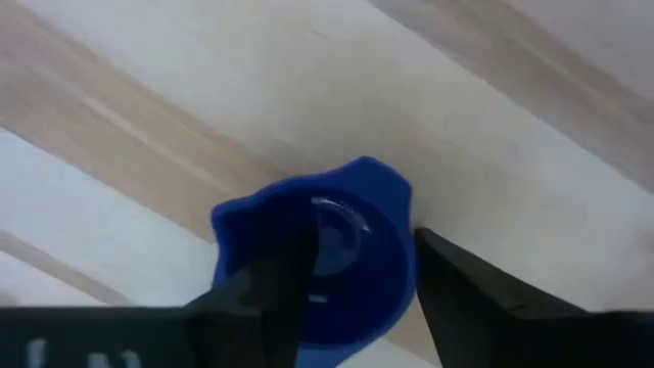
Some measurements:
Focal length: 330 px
how much do i slide the jaws over and up or down so they're lined up on the dark blue cup near (347, 255)
Left: 0.5 centimeters / down: 0.4 centimeters.
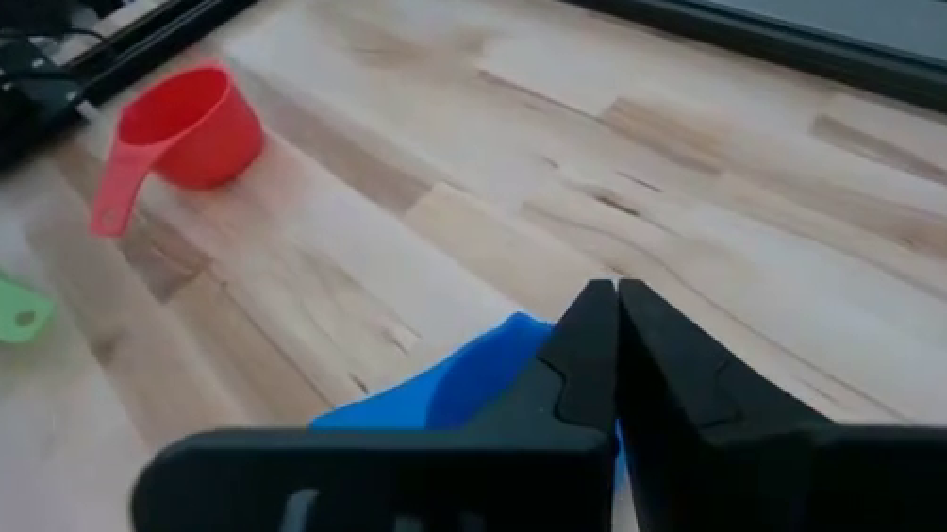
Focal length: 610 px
how much do i slide the jaws over and up or down so they're lined up on the medium blue cup near (446, 393)
Left: 5.5 centimeters / down: 10.3 centimeters.
